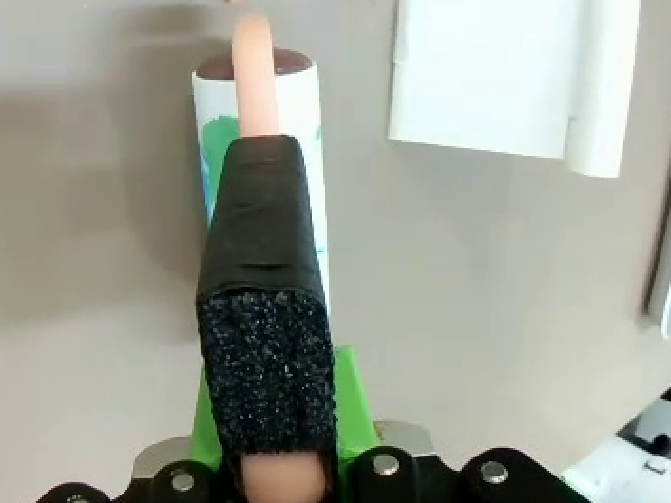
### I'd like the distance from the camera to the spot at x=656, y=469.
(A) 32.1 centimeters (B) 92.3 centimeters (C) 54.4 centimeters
(B)

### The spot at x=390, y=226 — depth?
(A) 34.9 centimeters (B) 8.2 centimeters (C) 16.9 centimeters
(A)

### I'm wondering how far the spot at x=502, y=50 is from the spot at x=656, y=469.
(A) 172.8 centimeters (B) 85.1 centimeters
(B)

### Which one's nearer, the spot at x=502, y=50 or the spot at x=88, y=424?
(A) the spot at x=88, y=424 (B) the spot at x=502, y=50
(A)

